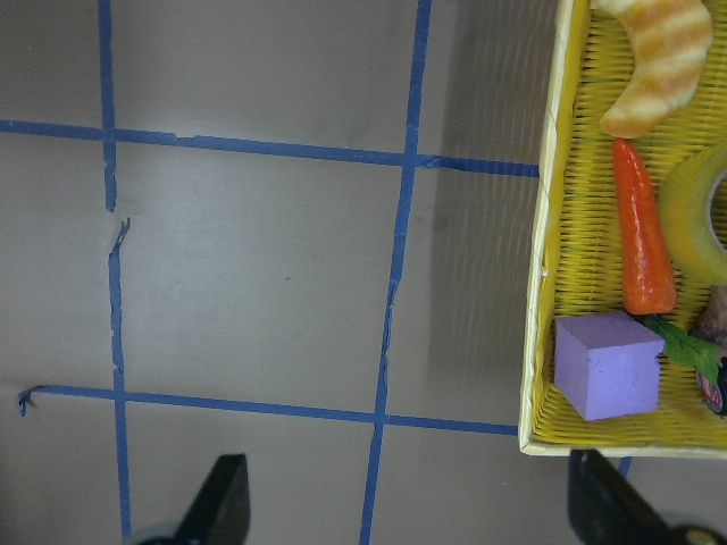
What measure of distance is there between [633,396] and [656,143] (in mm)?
200

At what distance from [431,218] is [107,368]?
32.7 centimetres

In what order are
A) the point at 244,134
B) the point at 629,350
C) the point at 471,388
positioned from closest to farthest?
the point at 629,350 → the point at 244,134 → the point at 471,388

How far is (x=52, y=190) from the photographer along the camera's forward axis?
438 millimetres

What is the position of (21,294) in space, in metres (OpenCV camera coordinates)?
(-0.312, 0.023, 0.466)

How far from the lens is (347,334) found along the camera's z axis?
1.540 feet

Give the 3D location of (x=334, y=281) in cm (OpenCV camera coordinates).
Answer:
(-3.1, 1.1, 45.6)

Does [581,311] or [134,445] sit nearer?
[581,311]

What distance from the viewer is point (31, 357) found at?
0.48 meters

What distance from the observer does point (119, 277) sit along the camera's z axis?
0.46 m

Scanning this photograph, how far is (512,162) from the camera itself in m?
0.42

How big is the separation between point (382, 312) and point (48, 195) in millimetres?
299

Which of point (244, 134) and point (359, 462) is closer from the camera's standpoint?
point (244, 134)

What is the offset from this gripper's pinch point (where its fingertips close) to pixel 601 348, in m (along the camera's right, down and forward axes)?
(0.162, -0.001, 0.232)

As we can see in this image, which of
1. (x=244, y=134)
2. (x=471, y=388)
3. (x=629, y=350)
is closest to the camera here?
(x=629, y=350)

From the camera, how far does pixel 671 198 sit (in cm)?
39.7

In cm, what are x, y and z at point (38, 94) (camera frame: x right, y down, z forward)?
(-26.5, -13.9, 41.6)

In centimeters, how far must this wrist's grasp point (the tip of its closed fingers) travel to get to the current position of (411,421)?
34.5

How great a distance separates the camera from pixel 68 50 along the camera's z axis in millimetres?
406

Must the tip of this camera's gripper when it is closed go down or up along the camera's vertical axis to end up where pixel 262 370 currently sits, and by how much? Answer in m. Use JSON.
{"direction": "down", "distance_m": 0.033}

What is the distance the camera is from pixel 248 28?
15.73 inches

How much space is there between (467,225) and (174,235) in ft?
0.81

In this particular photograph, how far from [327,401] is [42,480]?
0.30 metres

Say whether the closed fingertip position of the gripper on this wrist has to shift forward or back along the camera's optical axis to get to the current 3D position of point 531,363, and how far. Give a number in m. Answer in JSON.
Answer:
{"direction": "forward", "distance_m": 0.236}

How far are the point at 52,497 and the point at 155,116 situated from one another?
0.40 metres

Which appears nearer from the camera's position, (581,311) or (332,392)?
(581,311)

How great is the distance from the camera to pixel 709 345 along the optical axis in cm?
41.2
